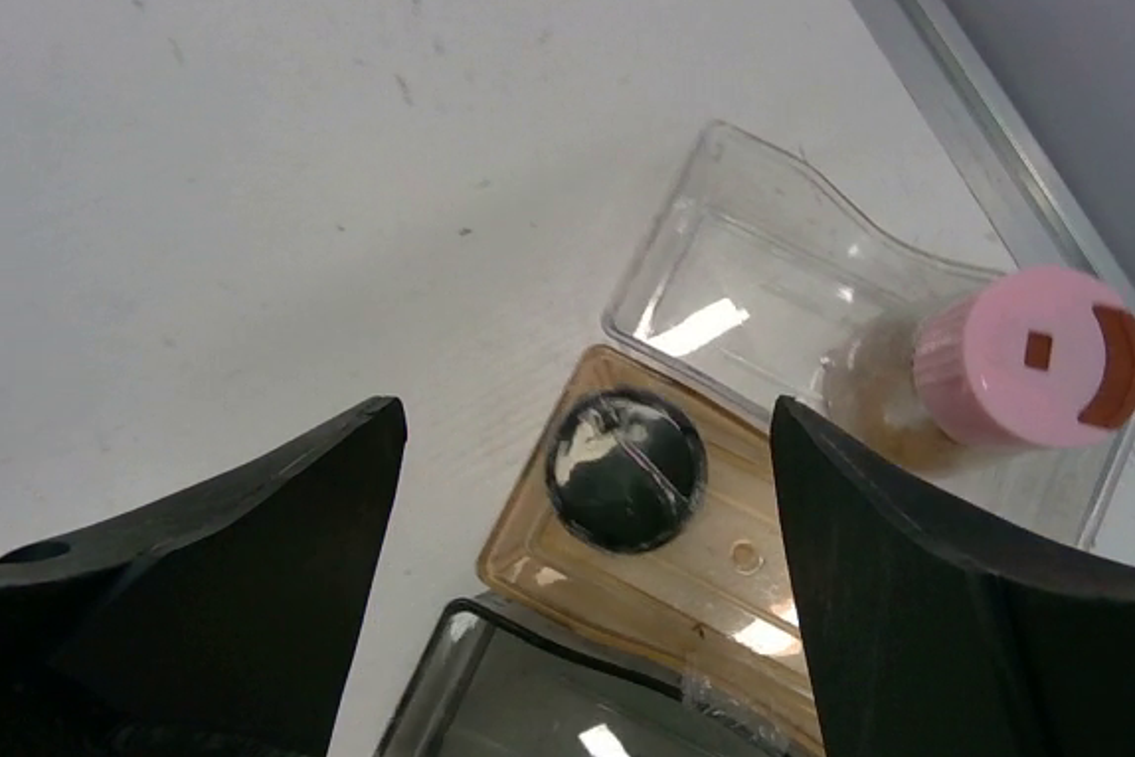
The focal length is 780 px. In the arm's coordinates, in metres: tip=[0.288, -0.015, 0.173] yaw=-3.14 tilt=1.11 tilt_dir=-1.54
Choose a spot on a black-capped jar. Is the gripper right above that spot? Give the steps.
Black-capped jar: at (629, 471)
Where the gripper would land: (601, 439)
Error right in the picture ≈ 0.007 m
Error up in the picture ≈ -0.008 m
Picture right, in the arm's axes = (cos(yaw), sin(yaw)) = (cos(-3.14), sin(-3.14)) = (-1.000, -0.002)
Picture up, in the arm's axes = (-sin(yaw), cos(yaw)) = (0.002, -1.000)
Move = error right · picture right + error up · picture up = 0.007 · (-1.000, -0.002) + (-0.008) · (0.002, -1.000) = (-0.007, 0.008) m
Target = tip + move = (0.288, -0.015) + (-0.007, 0.008) = (0.281, -0.007) m
Distance to move = √((-0.007)² + 0.008²) = 0.011 m
Lined up (within 0.02 m)? 0.011 < 0.02, so yes
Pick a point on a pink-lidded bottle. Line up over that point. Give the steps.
Pink-lidded bottle: at (1033, 358)
Where the gripper would land: (601, 439)
Error right in the picture ≈ 0.107 m
Error up in the picture ≈ 0.020 m
Picture right, in the arm's axes = (cos(yaw), sin(yaw)) = (cos(-3.14), sin(-3.14)) = (-1.000, -0.002)
Picture up, in the arm's axes = (-sin(yaw), cos(yaw)) = (0.002, -1.000)
Move = error right · picture right + error up · picture up = 0.107 · (-1.000, -0.002) + 0.020 · (0.002, -1.000) = (-0.107, -0.020) m
Target = tip + move = (0.288, -0.015) + (-0.107, -0.020) = (0.181, -0.035) m
Distance to move = √((-0.107)² + (-0.020)²) = 0.109 m
Lined up already (within 0.02 m)? 0.109 ≥ 0.02, so no
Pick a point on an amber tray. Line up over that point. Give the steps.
Amber tray: at (774, 609)
Where the gripper would land: (601, 439)
Error right in the picture ≈ 0.056 m
Error up in the picture ≈ -0.053 m
Picture right, in the arm's axes = (cos(yaw), sin(yaw)) = (cos(-3.14), sin(-3.14)) = (-1.000, -0.002)
Picture up, in the arm's axes = (-sin(yaw), cos(yaw)) = (0.002, -1.000)
Move = error right · picture right + error up · picture up = 0.056 · (-1.000, -0.002) + (-0.053) · (0.002, -1.000) = (-0.056, 0.053) m
Target = tip + move = (0.288, -0.015) + (-0.056, 0.053) = (0.232, 0.038) m
Distance to move = √((-0.056)² + 0.053²) = 0.077 m
Lined up already (within 0.02 m)? 0.077 ≥ 0.02, so no
